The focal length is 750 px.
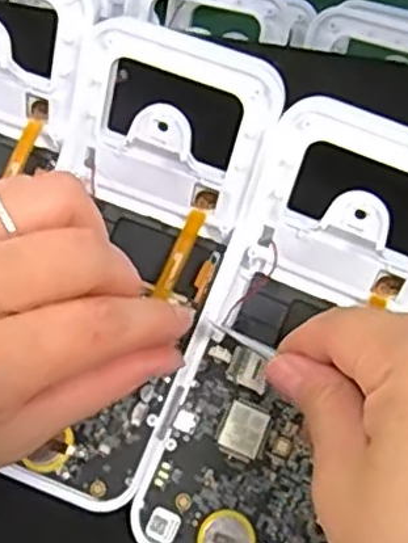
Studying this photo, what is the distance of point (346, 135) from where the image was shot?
258 millimetres

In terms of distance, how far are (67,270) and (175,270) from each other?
0.245ft

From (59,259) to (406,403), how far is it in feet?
0.343

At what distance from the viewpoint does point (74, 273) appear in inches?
8.74

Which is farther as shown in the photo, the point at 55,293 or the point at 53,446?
the point at 53,446

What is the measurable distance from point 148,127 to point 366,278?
99 millimetres

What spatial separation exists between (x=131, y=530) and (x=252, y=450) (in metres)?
0.051

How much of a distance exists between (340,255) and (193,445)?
3.47 inches

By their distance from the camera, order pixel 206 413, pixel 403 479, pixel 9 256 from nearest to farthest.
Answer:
pixel 403 479, pixel 9 256, pixel 206 413

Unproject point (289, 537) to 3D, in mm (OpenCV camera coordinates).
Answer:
(30, 92, 271)

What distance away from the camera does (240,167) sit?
0.917 ft

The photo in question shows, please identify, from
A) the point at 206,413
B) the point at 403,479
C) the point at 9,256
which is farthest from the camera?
the point at 206,413

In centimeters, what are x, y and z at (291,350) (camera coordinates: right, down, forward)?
(3.0, 2.6, 25.6)

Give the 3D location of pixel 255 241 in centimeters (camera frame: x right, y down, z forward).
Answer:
(2.0, -1.2, 29.2)

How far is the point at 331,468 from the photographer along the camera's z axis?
210mm

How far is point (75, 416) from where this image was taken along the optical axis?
249mm

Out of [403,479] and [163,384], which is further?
[163,384]

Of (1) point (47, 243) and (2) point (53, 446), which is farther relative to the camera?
(2) point (53, 446)

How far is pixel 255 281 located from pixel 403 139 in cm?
8.1

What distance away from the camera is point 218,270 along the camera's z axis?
0.961 feet

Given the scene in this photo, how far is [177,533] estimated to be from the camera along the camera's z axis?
27.3 cm

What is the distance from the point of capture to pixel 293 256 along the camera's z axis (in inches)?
11.21

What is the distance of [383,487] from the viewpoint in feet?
0.618
